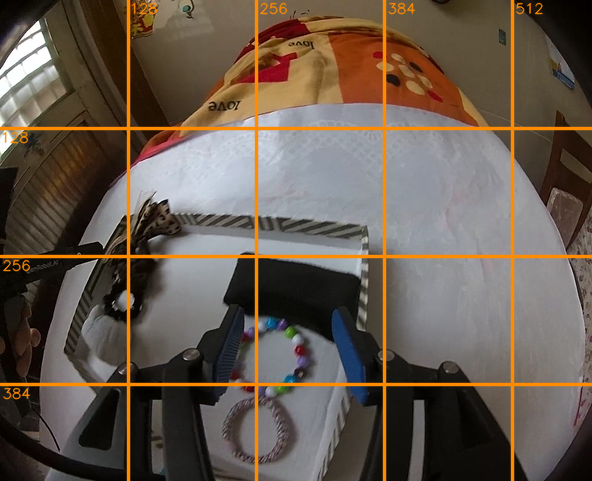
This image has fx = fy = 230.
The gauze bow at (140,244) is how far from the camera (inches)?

9.4 inches

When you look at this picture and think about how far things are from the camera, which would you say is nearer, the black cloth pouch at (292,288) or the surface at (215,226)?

The black cloth pouch at (292,288)

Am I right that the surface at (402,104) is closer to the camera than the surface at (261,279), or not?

No

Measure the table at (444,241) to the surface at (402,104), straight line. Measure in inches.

7.4 inches

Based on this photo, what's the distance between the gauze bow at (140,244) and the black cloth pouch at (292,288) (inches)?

7.8 inches

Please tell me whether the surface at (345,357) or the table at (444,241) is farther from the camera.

The table at (444,241)

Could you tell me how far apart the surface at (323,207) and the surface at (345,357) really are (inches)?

6.8 inches

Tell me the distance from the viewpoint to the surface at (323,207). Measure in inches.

9.1 inches

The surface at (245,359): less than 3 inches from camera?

No

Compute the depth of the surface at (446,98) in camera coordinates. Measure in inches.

9.4 inches

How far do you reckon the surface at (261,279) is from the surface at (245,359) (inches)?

2.8 inches

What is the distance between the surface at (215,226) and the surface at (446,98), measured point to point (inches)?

16.3 inches

